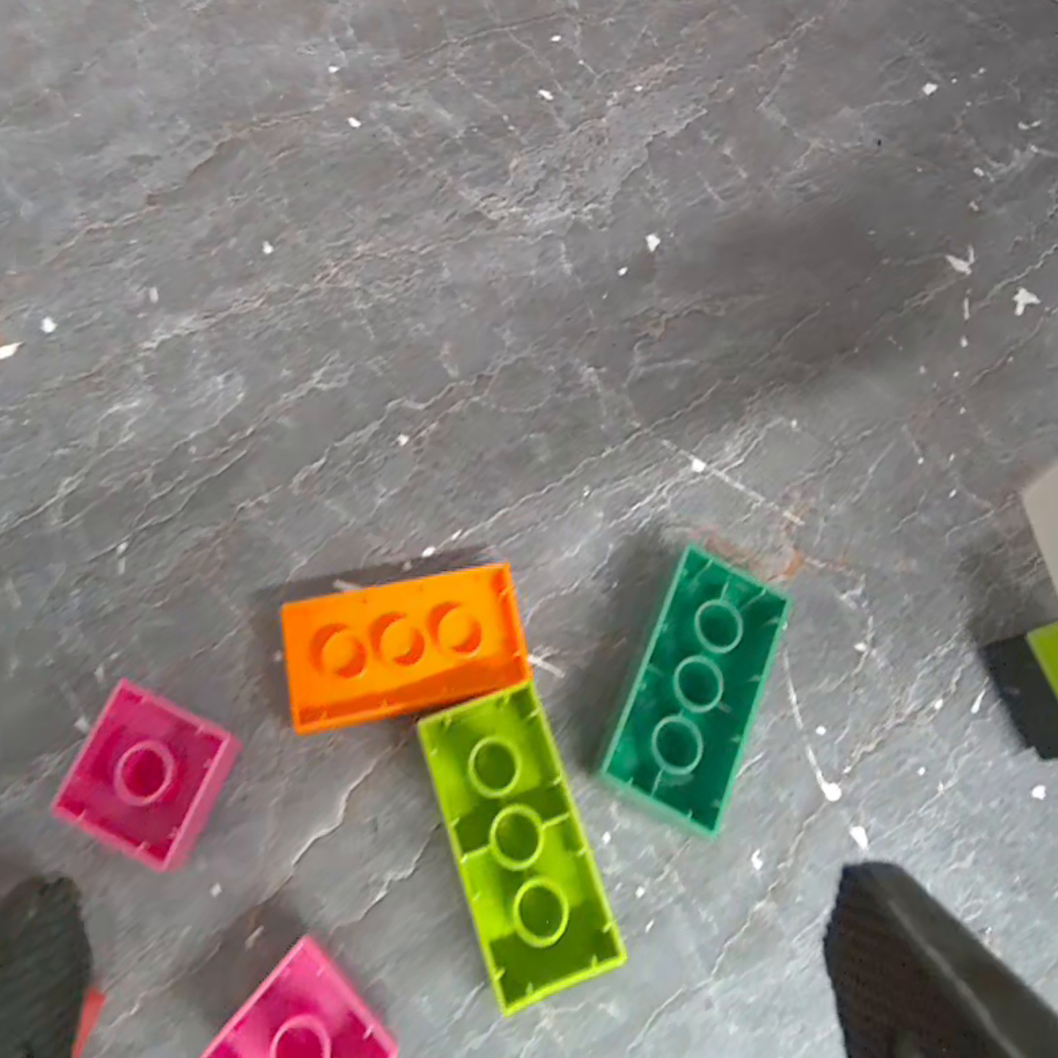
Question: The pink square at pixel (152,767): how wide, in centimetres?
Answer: 3.5 centimetres

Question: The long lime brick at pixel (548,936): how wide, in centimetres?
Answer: 3.2 centimetres

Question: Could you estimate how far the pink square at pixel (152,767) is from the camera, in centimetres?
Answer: 22.7 centimetres

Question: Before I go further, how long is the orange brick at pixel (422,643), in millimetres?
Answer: 64 millimetres

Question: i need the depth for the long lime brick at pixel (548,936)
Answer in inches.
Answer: 8.4 inches

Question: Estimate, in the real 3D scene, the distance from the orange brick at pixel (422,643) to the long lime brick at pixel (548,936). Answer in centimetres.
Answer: 7.4 centimetres

